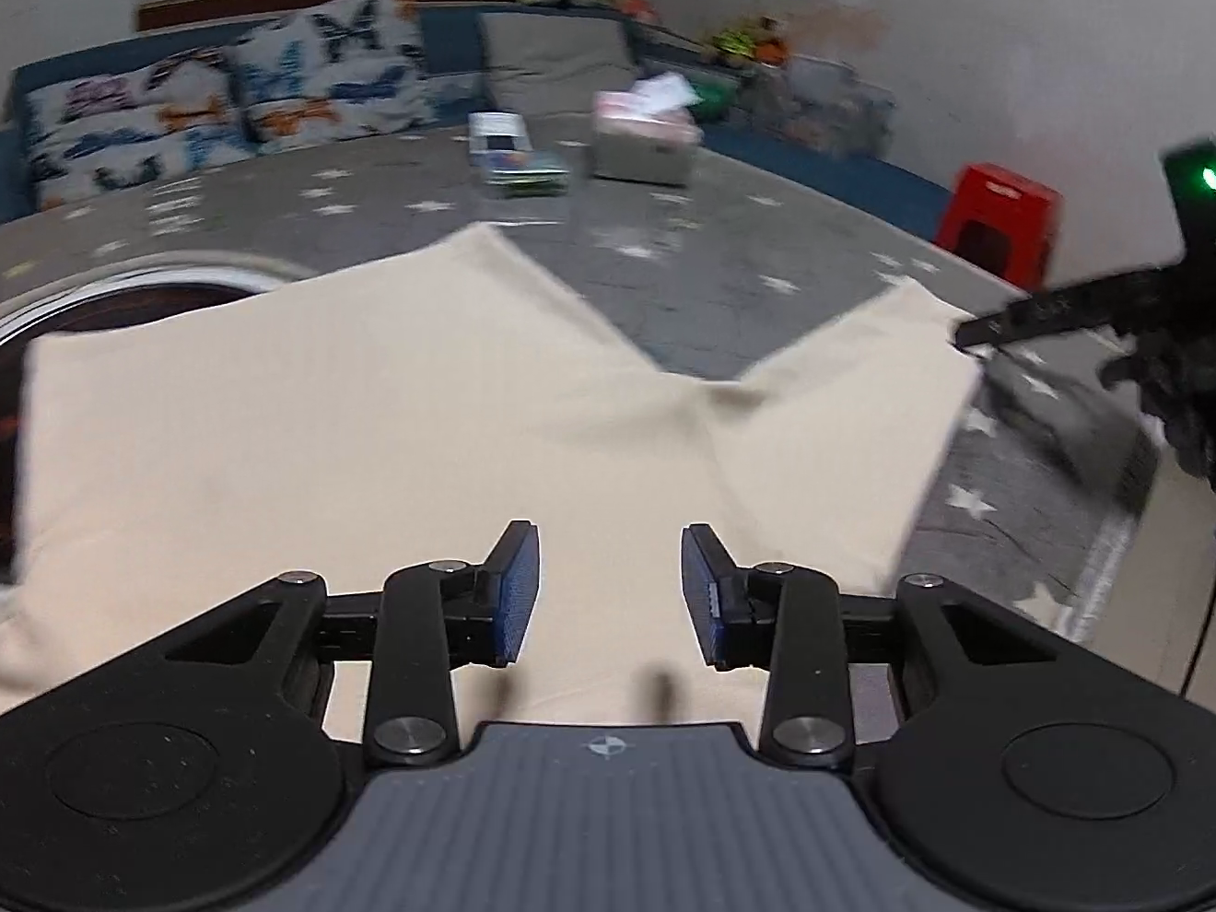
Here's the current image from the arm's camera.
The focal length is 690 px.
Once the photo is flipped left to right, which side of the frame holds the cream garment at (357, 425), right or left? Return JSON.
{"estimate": "right"}

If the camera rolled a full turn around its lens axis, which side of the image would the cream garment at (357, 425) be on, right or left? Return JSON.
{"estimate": "left"}

